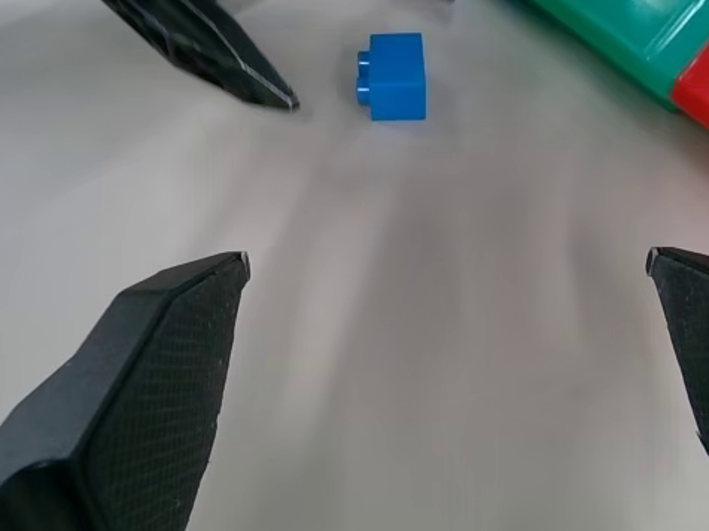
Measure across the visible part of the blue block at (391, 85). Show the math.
True size ≈ 3.2 cm
Opposite edges: (391, 34), (391, 119)
Apparent size = 119 - 34 = 85 px
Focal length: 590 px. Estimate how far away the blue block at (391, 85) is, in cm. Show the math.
Distance from the camera = focal length × true size / apparent size = 590 × 3.2 / 85 = 22.2 cm
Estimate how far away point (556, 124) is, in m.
0.21
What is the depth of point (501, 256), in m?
0.17
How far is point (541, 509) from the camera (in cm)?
12.7
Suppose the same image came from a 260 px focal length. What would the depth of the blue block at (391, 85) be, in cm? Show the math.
Distance from the camera = focal length × true size / apparent size = 260 × 3.2 / 85 = 9.8 cm
